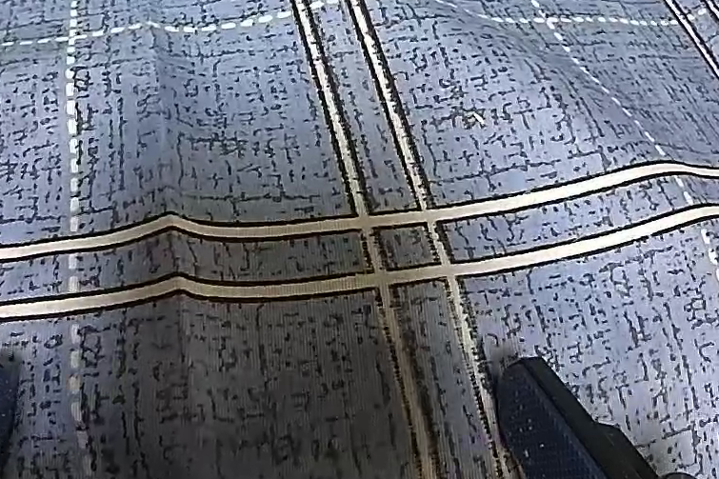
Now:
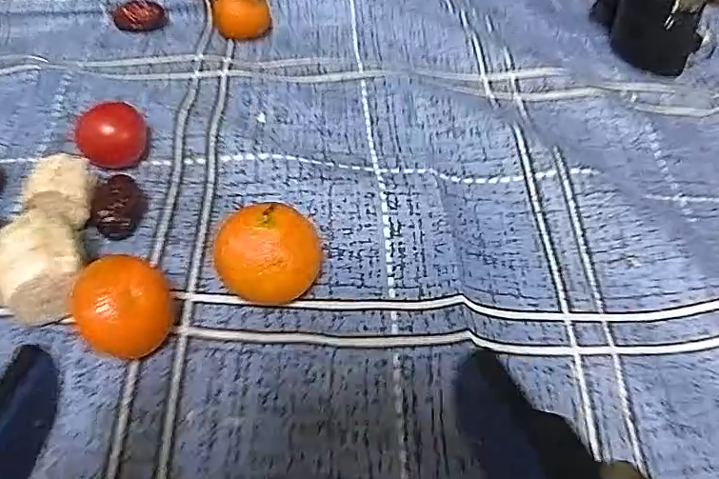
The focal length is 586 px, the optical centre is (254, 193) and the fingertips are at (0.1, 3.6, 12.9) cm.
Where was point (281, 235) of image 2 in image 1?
out of view
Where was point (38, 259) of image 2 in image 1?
out of view
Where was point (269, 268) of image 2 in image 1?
out of view
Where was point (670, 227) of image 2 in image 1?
[532, 62]
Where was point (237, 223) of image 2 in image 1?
out of view
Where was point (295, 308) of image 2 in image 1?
out of view
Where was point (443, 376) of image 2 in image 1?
[140, 359]
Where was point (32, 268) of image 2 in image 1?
out of view
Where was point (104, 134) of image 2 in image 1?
out of view
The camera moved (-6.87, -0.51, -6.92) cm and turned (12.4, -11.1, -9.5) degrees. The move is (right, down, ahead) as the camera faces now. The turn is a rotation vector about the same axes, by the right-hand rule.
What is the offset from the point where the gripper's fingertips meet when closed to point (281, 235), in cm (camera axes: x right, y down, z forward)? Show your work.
In image 1: out of view, so can't triangulate
Depth ~ 19.2 cm
Right of the camera = (x - centre x) * depth / focal length = (281 - 254) * 19.2 / 586 = 0.9 cm
Down from the camera = (y - centre y) * depth / focal length = (235 - 193) * 19.2 / 586 = 1.4 cm
From the fingertips = (right, down, depth) - fingertips = (0.9, 1.4, 19.2) - (0.1, 3.6, 12.9) = (0.8, -2.2, 6.3) cm
Would closing now pinch that exact spot? no
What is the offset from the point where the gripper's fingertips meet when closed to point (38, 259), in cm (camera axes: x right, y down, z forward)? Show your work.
In image 1: out of view, so can't triangulate
Depth ~ 18.5 cm
Right of the camera ~ -7.2 cm
Down from the camera ~ 2.2 cm
From the fingertips = (right, down, depth) - fingertips = (-7.2, 2.2, 18.5) - (0.1, 3.6, 12.9) = (-7.3, -1.4, 5.6) cm
Would closing now pinch that exact spot? no
